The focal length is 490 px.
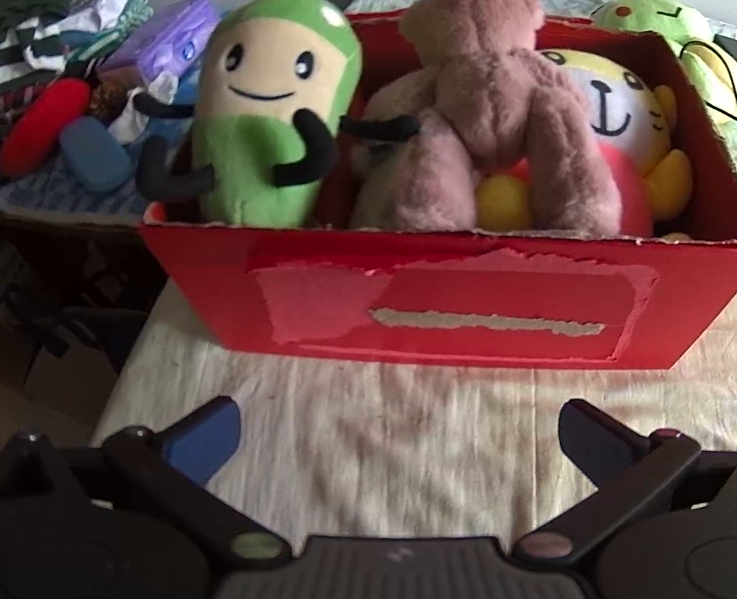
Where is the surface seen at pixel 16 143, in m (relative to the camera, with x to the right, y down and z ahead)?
(-0.427, -0.179, 0.458)

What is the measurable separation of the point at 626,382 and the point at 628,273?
4.45 inches

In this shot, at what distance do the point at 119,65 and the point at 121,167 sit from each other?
0.528 feet

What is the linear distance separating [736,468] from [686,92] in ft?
0.840

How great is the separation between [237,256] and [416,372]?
13.3 centimetres

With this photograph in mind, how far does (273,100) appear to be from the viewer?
0.196 meters

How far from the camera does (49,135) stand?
478mm

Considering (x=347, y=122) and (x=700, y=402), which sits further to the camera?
(x=700, y=402)

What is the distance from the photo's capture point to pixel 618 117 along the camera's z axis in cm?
23.0

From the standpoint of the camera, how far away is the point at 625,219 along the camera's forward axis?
0.217 meters

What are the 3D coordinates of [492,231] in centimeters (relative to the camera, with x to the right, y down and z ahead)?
(5.3, -2.9, 20.4)

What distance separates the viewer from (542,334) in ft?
0.809

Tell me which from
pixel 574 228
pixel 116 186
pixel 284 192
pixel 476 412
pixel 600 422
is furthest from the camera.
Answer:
pixel 116 186

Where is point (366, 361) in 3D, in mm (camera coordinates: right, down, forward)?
(-1, 38, 303)

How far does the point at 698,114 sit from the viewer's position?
21.9 cm

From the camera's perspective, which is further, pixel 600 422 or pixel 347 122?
pixel 347 122

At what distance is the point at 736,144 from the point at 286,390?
46.1cm

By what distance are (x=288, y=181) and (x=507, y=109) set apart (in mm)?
99

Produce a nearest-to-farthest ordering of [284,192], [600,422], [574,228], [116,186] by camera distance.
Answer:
1. [600,422]
2. [574,228]
3. [284,192]
4. [116,186]

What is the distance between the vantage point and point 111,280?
43.68 inches

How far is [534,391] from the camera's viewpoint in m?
0.279

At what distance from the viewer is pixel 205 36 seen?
0.556m

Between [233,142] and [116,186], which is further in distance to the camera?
[116,186]
